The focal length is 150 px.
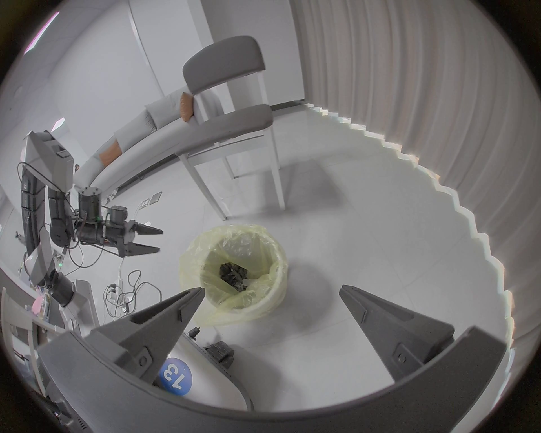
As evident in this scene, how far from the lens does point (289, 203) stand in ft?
2.520

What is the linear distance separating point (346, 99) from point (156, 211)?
6.913 ft

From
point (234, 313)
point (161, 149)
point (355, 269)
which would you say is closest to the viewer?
point (234, 313)

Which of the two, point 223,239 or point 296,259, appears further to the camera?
point 296,259

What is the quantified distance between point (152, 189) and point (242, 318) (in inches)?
64.80

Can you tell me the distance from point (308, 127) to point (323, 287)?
1.504 m

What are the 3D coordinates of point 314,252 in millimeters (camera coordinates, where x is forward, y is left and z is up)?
(581, -184, -148)

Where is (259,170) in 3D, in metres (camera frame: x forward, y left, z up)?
(1.024, 0.073, 0.332)

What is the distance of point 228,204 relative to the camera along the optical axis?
0.865 meters

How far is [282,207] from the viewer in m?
0.731

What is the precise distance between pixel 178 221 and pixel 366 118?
1.828 metres

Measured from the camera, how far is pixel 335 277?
49.9 cm

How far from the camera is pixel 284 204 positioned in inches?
30.29

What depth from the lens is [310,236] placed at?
0.627m

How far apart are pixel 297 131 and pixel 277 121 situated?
46.9cm

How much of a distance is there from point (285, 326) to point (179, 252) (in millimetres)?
665

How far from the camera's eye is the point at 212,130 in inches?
18.35

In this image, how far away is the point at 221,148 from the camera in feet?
1.586

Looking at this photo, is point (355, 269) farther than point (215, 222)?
No

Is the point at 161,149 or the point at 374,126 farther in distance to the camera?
the point at 161,149

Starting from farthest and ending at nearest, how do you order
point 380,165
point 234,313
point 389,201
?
1. point 380,165
2. point 389,201
3. point 234,313

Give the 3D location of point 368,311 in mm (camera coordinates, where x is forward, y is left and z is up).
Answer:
(60, -53, -51)

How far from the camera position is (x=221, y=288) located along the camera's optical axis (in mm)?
365
